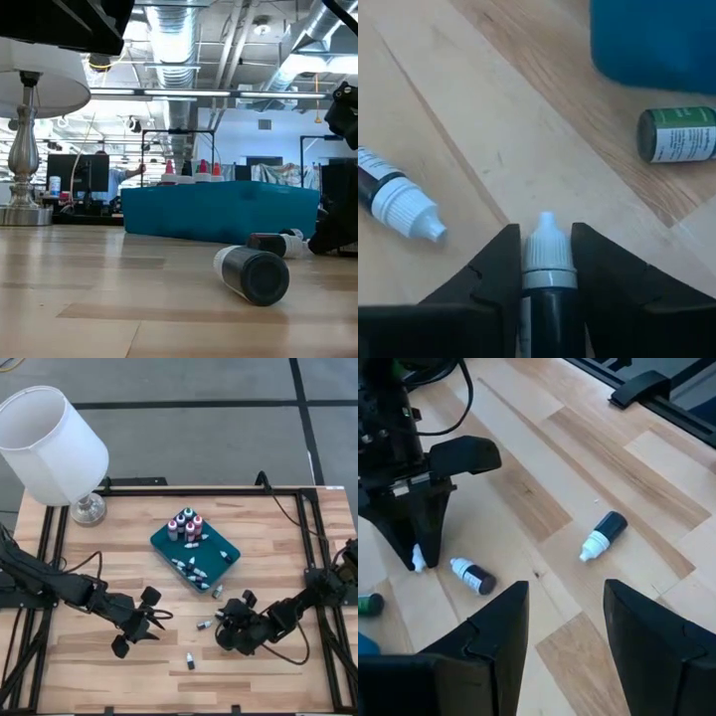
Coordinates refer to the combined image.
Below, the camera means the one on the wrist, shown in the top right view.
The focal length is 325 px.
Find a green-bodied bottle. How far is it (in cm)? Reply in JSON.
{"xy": [708, 133], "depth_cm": 10.7}
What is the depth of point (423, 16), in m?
0.176
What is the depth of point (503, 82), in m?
0.148
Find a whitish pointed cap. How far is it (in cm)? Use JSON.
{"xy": [538, 265], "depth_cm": 8.9}
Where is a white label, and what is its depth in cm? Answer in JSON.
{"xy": [373, 163], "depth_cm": 11.4}
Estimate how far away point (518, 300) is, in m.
0.090
